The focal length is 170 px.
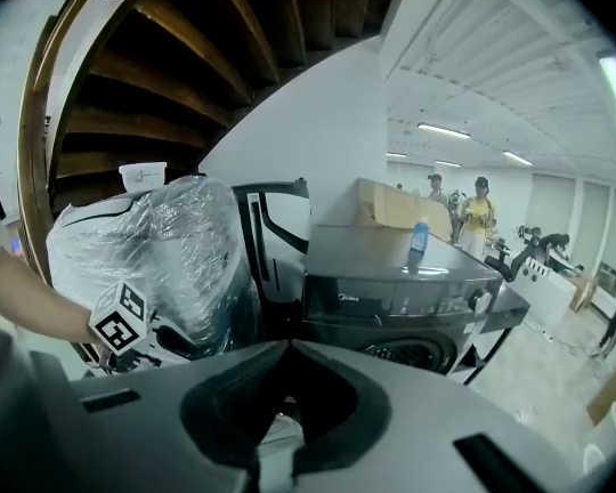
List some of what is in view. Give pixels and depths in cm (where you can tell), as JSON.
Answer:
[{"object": "dark washing machine", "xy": [406, 292], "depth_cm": 35.6}, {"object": "hall", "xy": [479, 215]}]

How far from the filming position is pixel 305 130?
129.9 centimetres

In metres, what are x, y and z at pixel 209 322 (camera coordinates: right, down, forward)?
(-0.243, 0.188, 0.359)

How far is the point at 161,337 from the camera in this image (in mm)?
221

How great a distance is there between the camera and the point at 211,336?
366 millimetres

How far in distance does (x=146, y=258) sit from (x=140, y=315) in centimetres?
12.2

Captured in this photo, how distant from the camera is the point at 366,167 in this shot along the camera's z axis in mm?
1432

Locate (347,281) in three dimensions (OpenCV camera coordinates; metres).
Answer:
(0.087, 0.075, 0.368)

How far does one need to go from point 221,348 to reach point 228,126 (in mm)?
1594

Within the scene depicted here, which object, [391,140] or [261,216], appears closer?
[261,216]

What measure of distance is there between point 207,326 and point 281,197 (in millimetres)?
814

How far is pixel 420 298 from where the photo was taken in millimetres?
356

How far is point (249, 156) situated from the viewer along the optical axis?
1.362 m

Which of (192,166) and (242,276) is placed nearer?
(242,276)

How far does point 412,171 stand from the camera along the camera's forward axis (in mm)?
5405

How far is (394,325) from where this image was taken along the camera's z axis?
15.03 inches

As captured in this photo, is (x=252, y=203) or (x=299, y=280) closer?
(x=252, y=203)

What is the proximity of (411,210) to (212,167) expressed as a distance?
1.621 meters
